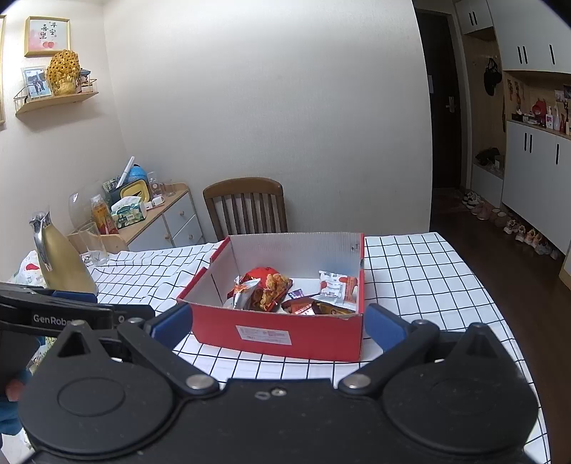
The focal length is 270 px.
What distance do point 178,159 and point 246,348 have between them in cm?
116.7

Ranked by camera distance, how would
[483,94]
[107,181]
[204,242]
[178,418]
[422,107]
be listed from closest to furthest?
[178,418] < [422,107] < [107,181] < [204,242] < [483,94]

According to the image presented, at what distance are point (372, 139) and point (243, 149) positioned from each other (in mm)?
619

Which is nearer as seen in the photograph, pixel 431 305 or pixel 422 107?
pixel 431 305

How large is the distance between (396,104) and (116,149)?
4.718 ft

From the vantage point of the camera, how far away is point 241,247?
55.9cm

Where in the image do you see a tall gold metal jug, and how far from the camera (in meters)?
(61, 257), 0.514 meters

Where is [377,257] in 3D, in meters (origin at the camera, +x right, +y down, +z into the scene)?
(0.220, 0.032, 0.573)

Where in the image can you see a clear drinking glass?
(94,243)

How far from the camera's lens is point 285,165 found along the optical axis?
1.251 metres

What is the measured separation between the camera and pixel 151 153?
126.5 cm

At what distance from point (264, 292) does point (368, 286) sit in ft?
0.669

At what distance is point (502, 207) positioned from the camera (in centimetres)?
185.7

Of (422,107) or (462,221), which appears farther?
(462,221)

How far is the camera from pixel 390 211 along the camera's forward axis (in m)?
1.305

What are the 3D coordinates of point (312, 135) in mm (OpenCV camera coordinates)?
(152, -504, 1162)

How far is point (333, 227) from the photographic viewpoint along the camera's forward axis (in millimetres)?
1388

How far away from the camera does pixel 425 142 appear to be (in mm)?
1096

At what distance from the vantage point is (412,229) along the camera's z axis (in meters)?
1.340
